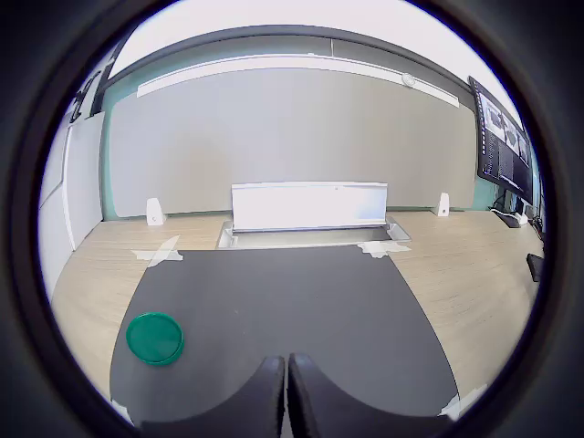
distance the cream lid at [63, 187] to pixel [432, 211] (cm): Can't see any cream lid.
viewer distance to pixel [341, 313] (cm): 28.1
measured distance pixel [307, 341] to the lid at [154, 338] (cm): 17.7
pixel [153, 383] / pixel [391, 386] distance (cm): 23.8
